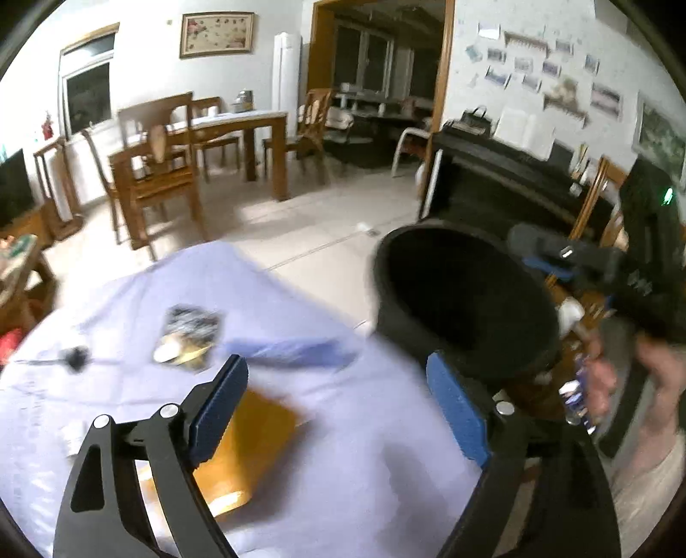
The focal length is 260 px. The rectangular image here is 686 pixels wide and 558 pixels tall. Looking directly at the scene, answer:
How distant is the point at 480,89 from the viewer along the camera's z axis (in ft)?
4.817

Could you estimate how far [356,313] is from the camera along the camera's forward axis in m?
1.278

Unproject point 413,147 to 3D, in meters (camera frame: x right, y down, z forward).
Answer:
(0.903, -1.678, 2.767)

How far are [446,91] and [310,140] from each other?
139.2 centimetres

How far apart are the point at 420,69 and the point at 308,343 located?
217.34 inches

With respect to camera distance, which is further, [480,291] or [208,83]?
[208,83]

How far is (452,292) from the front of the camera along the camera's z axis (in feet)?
1.448

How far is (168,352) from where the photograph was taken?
20.7 cm

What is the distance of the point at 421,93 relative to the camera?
12.500 ft

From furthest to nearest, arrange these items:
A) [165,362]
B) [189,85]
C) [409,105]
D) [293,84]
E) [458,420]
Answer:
[409,105] → [293,84] → [189,85] → [165,362] → [458,420]

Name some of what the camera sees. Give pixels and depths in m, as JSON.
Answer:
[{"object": "black trash bin", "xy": [463, 300], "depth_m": 0.438}, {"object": "lilac-covered table", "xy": [351, 429], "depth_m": 0.173}, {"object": "blue wrapper", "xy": [296, 352], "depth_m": 0.213}, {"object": "dark snack packet", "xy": [188, 339], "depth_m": 0.220}, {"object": "dark piano", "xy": [514, 180], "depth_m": 1.244}, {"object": "dining table", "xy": [259, 120], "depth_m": 1.591}]

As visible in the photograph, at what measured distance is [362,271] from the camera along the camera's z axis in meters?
1.521

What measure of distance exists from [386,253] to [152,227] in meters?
2.165

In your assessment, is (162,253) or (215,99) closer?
(162,253)

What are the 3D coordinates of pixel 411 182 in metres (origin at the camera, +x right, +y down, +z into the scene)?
(0.862, -1.230, 2.849)

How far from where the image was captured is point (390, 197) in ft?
7.913

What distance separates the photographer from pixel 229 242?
1641mm

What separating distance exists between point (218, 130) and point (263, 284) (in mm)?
1756
